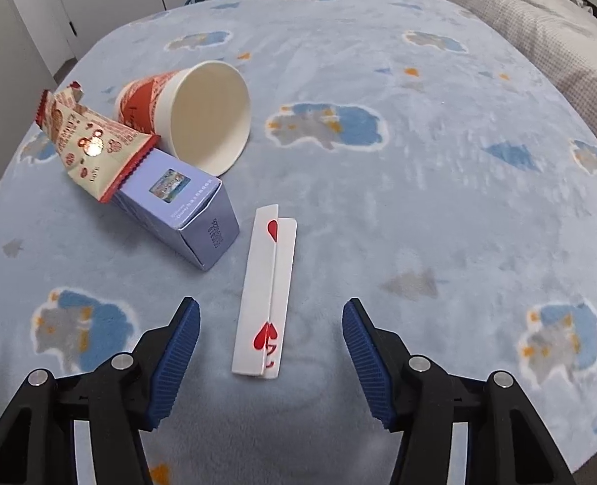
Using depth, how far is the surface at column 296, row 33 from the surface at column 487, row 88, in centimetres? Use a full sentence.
The estimated distance from the surface at column 487, row 88 to the surface at column 296, row 33 is 22.1cm.
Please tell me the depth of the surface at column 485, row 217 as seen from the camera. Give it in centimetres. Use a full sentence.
From where the picture was taken, the surface at column 485, row 217 is about 16.6cm away.
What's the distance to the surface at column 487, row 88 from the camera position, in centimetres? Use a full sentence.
The surface at column 487, row 88 lies at roughly 23.7cm from the camera.
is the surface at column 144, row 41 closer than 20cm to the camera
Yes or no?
No
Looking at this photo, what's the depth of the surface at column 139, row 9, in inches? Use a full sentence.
The distance between the lens and the surface at column 139, row 9 is 46.2in.
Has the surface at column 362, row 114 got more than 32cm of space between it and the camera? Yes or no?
No
